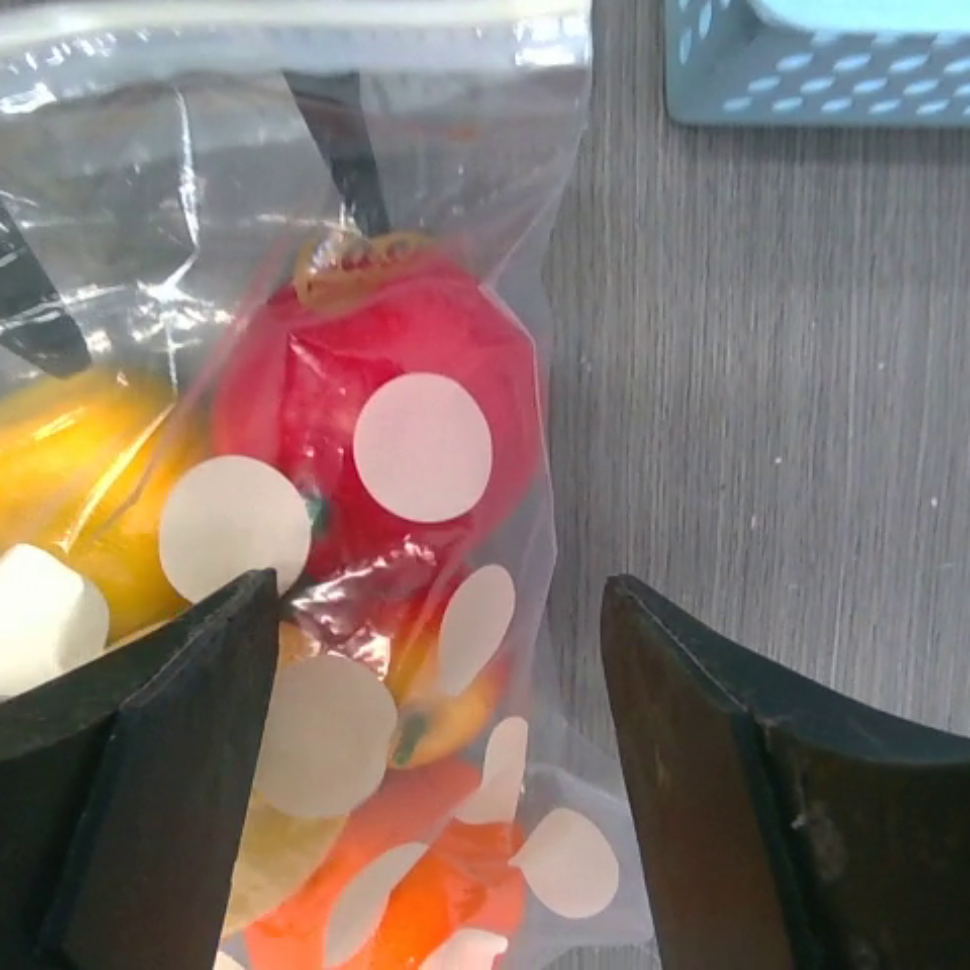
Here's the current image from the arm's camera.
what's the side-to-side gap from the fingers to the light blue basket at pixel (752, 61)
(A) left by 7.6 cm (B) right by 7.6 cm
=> B
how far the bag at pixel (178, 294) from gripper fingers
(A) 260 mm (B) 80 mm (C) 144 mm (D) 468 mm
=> B
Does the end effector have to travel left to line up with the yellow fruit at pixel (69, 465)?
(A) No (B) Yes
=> B
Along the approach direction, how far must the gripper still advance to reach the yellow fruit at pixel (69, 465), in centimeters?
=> 1.8 cm
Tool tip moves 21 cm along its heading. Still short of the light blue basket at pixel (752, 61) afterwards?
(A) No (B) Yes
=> A
